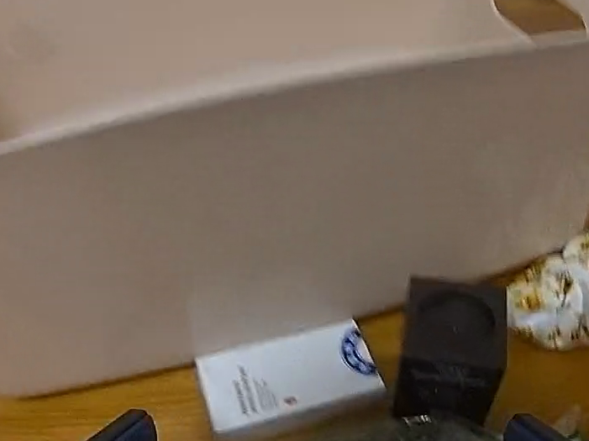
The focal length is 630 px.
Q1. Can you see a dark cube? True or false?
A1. True

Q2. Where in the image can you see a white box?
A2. [290, 392]

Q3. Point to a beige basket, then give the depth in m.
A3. [239, 193], 0.164 metres

